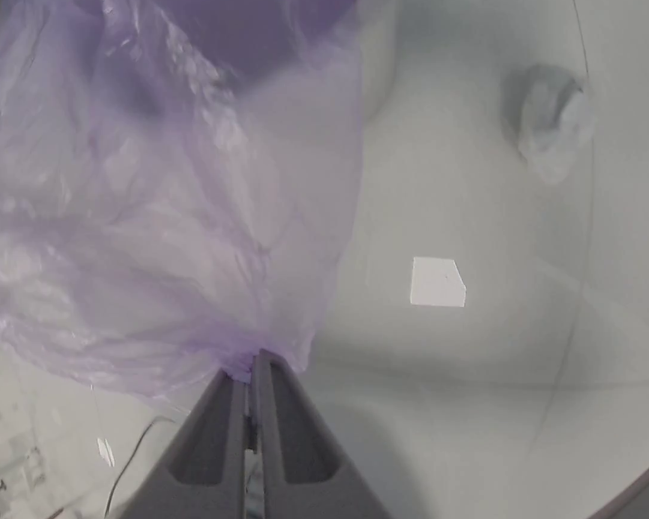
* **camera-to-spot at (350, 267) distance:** 36.0 cm
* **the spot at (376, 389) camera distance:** 39.0 cm
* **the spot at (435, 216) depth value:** 32.1 cm
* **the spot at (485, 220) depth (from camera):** 30.8 cm
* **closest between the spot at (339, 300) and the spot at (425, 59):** the spot at (425, 59)
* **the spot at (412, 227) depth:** 33.0 cm
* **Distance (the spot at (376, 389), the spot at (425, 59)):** 38.0 cm
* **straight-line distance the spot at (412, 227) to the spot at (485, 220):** 7.6 cm
